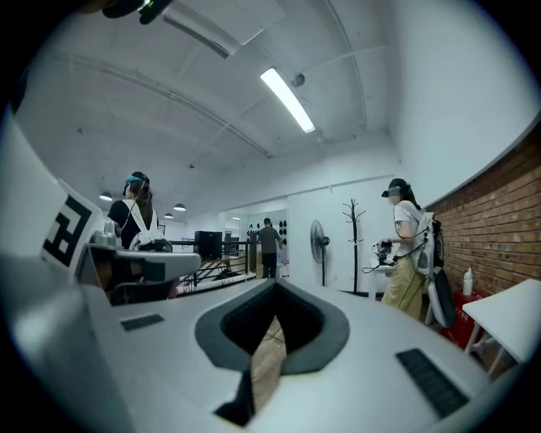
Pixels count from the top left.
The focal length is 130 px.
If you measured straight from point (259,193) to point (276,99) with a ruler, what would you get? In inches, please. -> ~90.5 in
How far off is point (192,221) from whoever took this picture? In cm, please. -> ~523.7 cm
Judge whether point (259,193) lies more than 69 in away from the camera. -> Yes
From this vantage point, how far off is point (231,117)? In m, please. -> ~2.148 m
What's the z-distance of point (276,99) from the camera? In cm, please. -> ~179.3 cm
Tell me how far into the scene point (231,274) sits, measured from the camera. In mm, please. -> ~3092 mm
